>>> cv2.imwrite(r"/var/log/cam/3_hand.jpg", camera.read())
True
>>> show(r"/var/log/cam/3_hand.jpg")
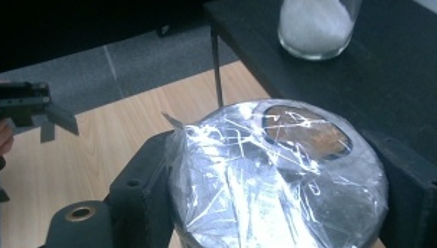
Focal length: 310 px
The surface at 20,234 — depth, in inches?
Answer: around 18.3 inches
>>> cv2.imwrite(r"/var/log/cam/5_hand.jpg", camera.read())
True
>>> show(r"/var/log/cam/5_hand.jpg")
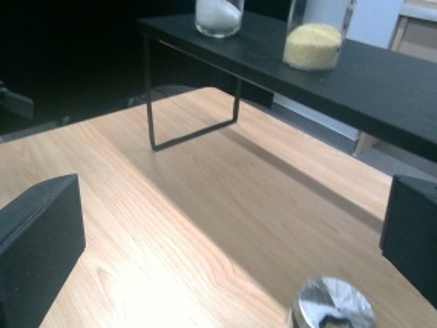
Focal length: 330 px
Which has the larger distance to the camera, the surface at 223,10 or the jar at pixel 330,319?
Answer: the surface at 223,10
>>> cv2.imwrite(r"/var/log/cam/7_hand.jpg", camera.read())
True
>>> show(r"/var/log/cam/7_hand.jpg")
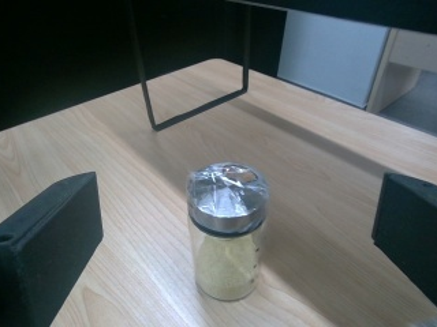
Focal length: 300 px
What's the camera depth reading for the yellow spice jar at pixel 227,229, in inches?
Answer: around 8.7 inches
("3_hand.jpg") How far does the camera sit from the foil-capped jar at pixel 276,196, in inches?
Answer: around 3.0 inches
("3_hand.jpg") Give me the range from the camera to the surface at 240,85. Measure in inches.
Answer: around 25.5 inches
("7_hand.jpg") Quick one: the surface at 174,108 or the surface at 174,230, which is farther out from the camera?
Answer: the surface at 174,108
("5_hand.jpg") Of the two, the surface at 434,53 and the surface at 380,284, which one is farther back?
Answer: the surface at 434,53
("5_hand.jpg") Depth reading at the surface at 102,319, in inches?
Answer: around 14.4 inches
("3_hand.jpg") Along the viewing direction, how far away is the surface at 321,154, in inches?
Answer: around 3.3 inches
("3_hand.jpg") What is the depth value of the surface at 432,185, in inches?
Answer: around 2.7 inches
